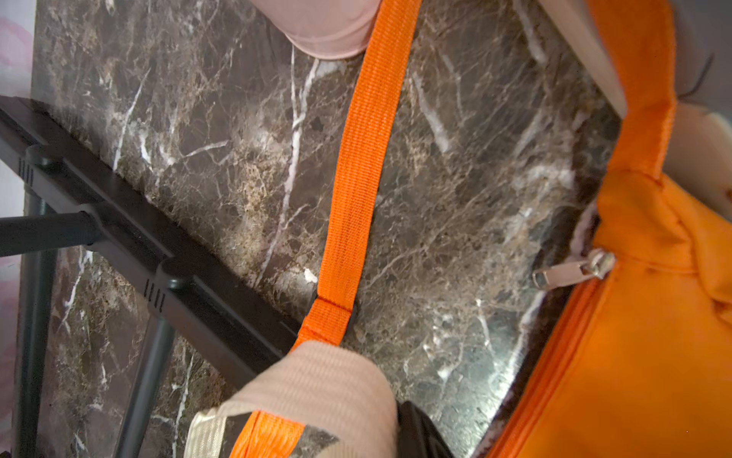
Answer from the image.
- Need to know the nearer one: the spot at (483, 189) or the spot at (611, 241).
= spot at (611, 241)
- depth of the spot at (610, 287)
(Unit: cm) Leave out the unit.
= 10.4
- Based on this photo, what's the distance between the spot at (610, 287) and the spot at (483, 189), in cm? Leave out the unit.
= 6.3
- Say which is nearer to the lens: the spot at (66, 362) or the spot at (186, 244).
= spot at (186, 244)
